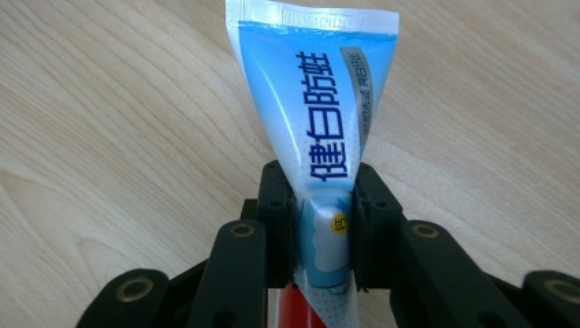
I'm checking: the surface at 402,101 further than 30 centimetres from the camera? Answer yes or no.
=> No.
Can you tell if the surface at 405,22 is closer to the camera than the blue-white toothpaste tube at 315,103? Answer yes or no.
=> No.
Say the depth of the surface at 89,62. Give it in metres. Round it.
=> 0.15 metres.
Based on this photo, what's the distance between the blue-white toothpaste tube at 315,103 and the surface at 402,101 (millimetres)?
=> 72 millimetres.
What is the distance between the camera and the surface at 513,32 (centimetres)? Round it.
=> 13 centimetres.
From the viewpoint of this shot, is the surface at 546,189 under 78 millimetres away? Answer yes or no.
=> No.
